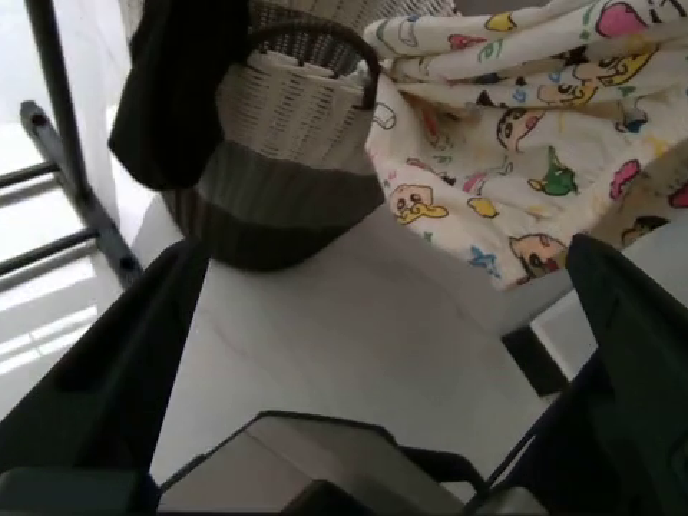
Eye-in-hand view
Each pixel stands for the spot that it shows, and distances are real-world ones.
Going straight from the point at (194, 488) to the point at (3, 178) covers 0.617m.
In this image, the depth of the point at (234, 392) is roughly 0.785m.
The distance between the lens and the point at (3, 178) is 0.765m.
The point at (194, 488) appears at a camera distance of 0.489m.
